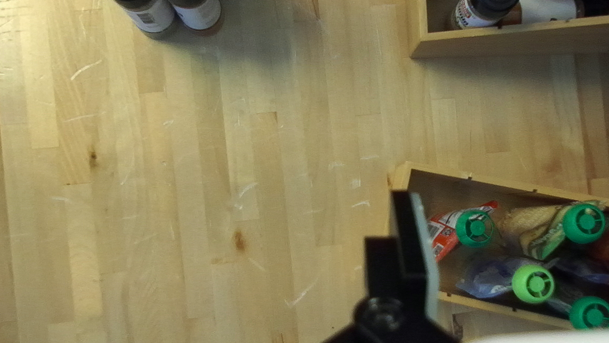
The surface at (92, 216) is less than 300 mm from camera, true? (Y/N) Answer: N
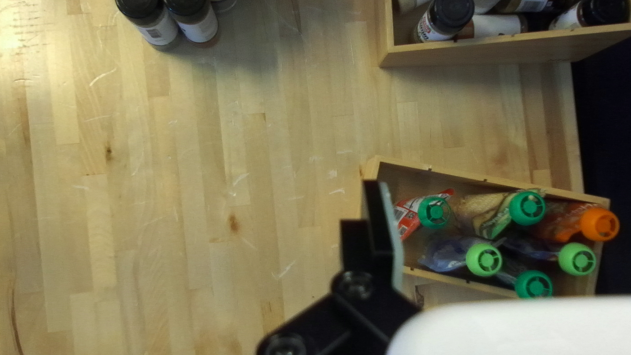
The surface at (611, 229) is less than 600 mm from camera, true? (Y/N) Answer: Y
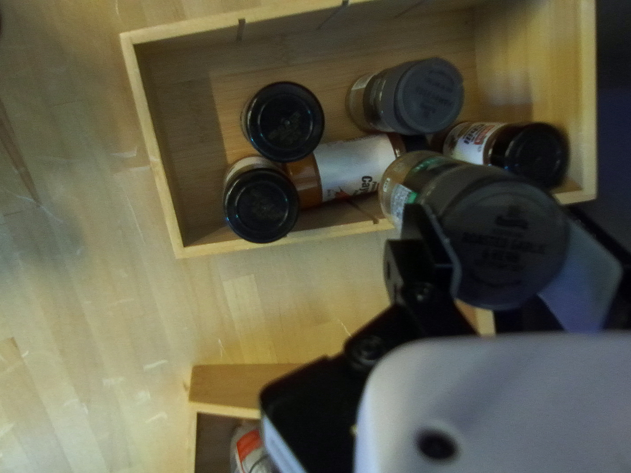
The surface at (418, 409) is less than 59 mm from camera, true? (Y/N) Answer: N
